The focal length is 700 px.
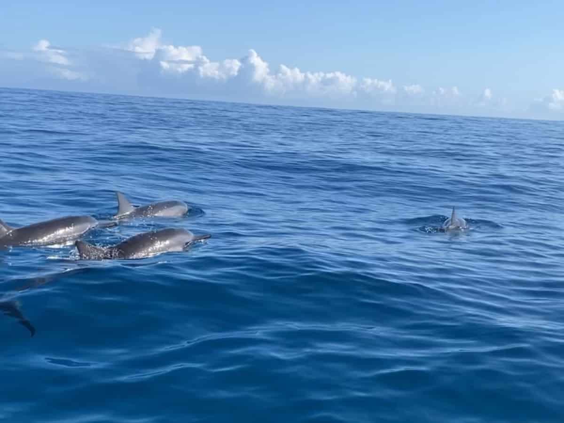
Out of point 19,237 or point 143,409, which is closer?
point 143,409

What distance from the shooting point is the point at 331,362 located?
408 inches

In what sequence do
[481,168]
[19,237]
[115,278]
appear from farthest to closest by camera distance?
[481,168] → [19,237] → [115,278]

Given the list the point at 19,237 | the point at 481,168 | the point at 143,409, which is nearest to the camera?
the point at 143,409

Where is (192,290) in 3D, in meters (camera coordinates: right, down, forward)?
(-1.74, 1.54, 13.52)

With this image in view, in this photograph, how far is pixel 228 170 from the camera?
3300cm

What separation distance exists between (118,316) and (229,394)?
3414 mm

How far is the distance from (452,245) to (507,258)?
5.07ft

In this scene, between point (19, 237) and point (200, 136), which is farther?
point (200, 136)

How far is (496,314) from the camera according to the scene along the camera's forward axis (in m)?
13.3

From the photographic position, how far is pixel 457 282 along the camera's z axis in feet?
50.9

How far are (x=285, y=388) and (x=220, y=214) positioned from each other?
42.9 ft

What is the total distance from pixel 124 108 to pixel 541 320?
70.0 metres

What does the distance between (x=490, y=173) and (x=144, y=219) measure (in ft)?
73.4

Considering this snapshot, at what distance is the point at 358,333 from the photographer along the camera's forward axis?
1166 centimetres

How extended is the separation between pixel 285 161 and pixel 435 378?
27704mm

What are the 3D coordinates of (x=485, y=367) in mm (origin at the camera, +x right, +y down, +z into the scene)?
(3057, 2345, 10445)

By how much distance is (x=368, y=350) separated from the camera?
35.7 feet

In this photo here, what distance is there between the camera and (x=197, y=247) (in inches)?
680

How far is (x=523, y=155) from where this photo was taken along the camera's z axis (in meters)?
48.0

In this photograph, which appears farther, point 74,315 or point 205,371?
point 74,315

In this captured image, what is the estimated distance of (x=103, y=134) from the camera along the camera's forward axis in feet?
144

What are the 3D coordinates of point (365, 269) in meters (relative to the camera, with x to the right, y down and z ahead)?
(1.89, 1.31, 15.77)
